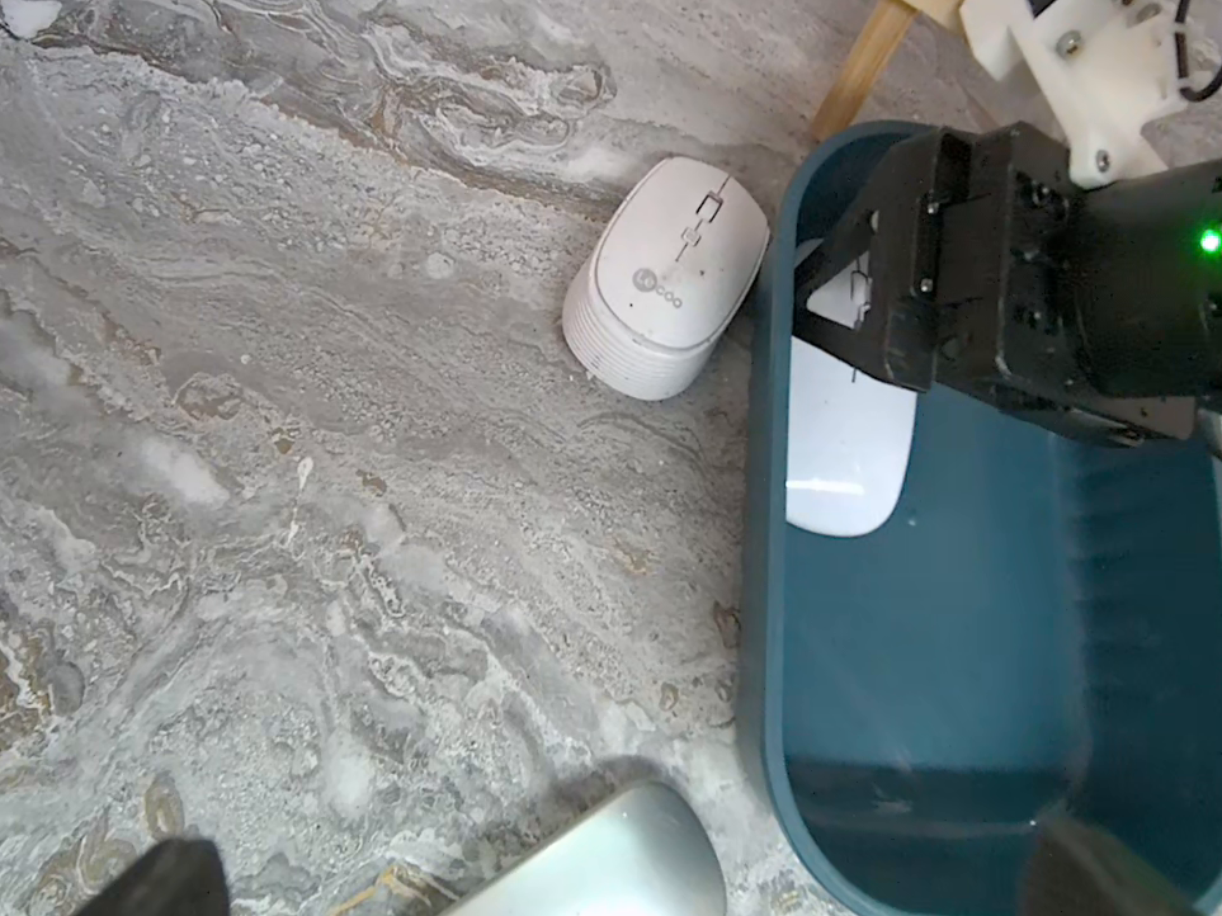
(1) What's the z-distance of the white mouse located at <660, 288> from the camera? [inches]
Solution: 12.1 in
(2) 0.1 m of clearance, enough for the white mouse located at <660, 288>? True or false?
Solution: true
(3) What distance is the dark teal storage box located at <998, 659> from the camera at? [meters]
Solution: 0.322 m
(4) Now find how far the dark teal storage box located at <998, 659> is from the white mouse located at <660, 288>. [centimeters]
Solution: 18.2 cm
